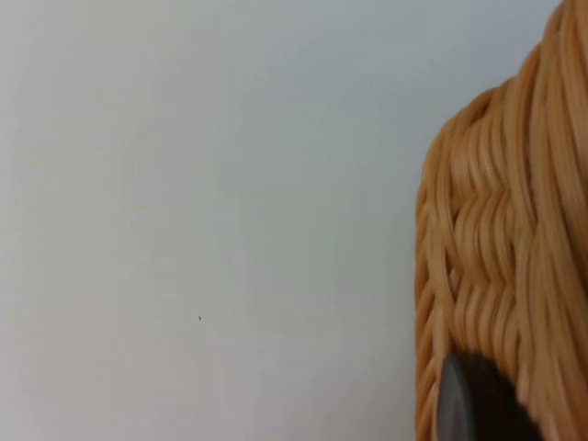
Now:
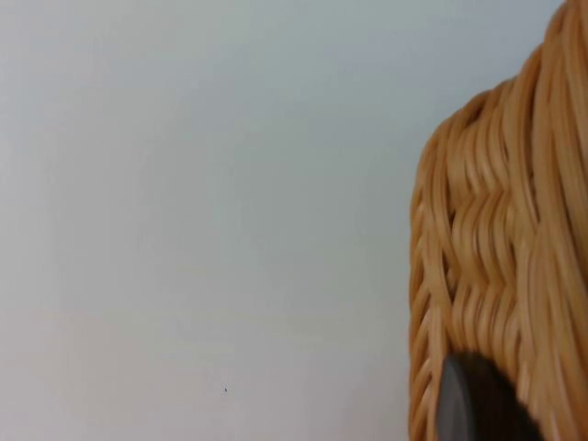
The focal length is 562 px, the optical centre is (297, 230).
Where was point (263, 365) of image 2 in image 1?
[234, 296]
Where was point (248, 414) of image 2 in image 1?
[213, 343]
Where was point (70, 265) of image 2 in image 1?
[45, 162]
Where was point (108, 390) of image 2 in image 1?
[72, 298]
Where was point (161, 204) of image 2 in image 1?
[150, 114]
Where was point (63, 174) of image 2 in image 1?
[49, 62]
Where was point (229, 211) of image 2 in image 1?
[220, 134]
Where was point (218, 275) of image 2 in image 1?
[200, 198]
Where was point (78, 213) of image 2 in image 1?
[60, 107]
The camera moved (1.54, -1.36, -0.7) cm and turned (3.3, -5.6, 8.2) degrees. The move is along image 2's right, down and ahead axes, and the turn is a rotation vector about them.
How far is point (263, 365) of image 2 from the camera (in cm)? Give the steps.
In image 1: (234, 296)
Lens distortion: small
Corrected for the turn = (234, 296) rotated by (-3.3, 5.6, -8.2) degrees = (301, 333)
Parallax in x = 301 − 263 = 38 px
Pixels from centre = 301 − 297 = 4 px
Depth = (focal length × move right − pixels from centre × move ahead) / parallax = (562 × 1.54 − 4 × (-0.7)) / 38 = (865.48 − (-2.8)) / 38 = 868.28 / 38 = 22.8 cm
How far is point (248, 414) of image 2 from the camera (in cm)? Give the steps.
In image 1: (213, 343)
Lens distortion: small
Corrected for the turn = (213, 343) rotated by (-3.3, 5.6, -8.2) degrees = (287, 383)
Parallax in x = 287 − 248 = 39 px
Pixels from centre = 287 − 297 = -10 px
Depth = (focal length × move right − pixels from centre × move ahead) / parallax = (562 × 1.54 − (-10) × (-0.7)) / 39 = (865.48 − 7) / 39 = 858.48 / 39 = 22.0 cm
